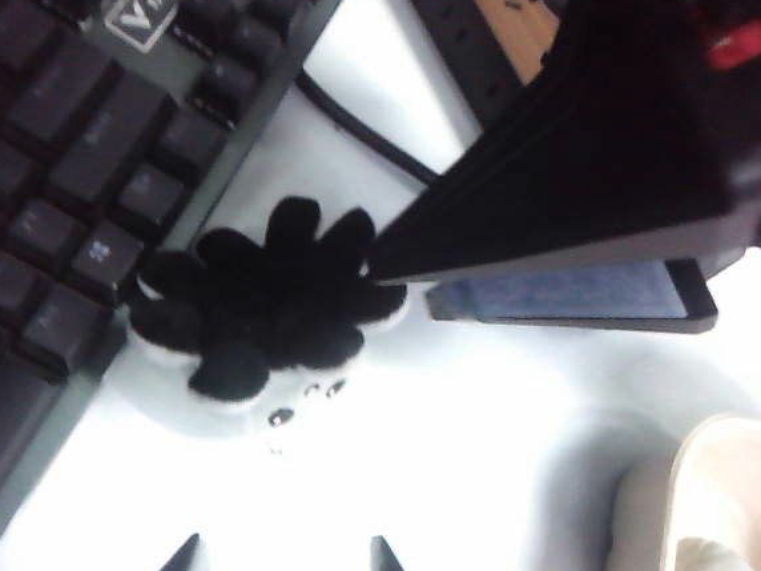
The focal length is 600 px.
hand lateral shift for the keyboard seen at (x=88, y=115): 7.0 centimetres left.
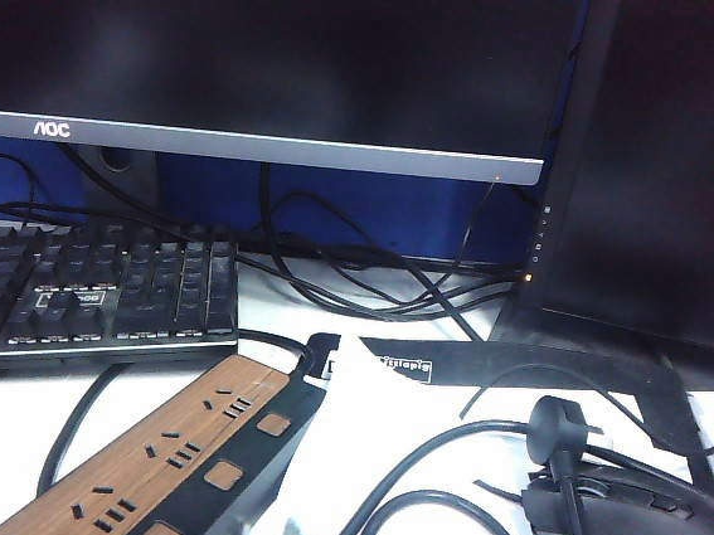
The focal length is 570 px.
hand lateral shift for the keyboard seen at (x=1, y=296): 20.0 centimetres left.
